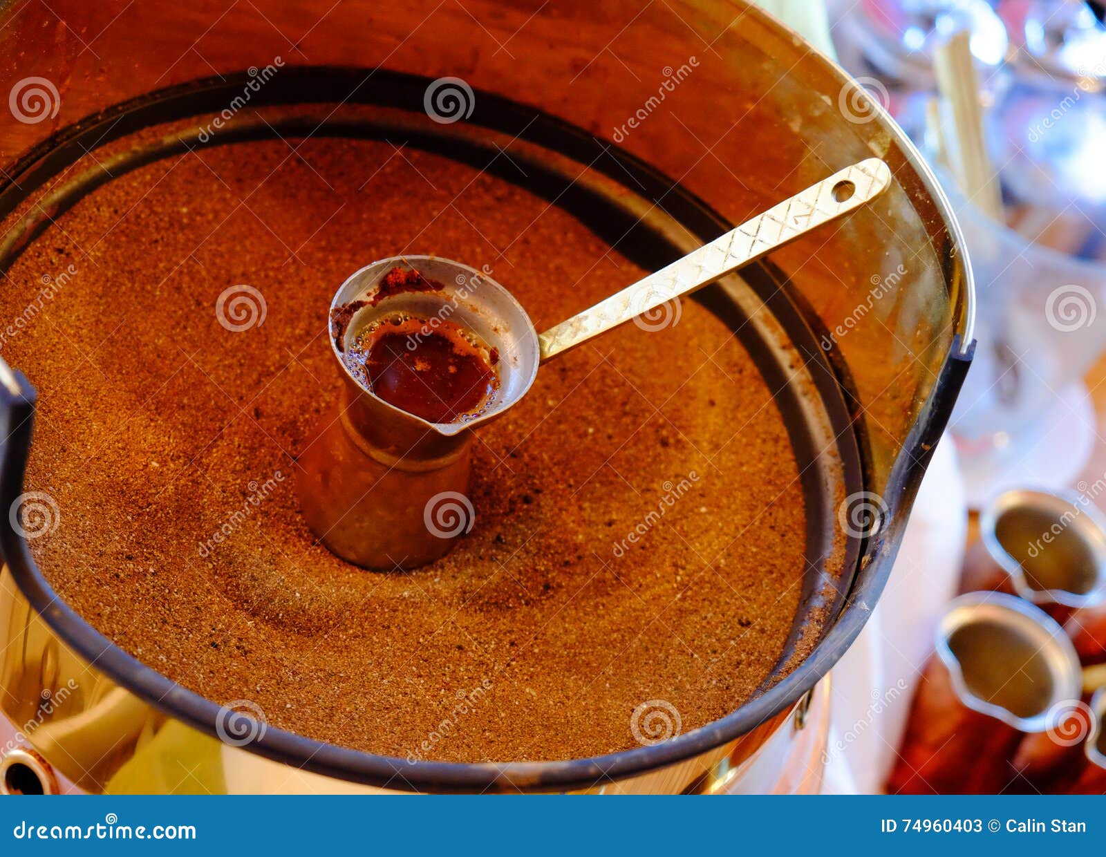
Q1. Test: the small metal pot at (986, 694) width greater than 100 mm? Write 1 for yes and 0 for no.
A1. 0

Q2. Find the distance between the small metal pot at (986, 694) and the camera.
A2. 726 mm

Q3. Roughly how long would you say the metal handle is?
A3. 117 mm

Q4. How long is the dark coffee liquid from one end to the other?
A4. 46 mm

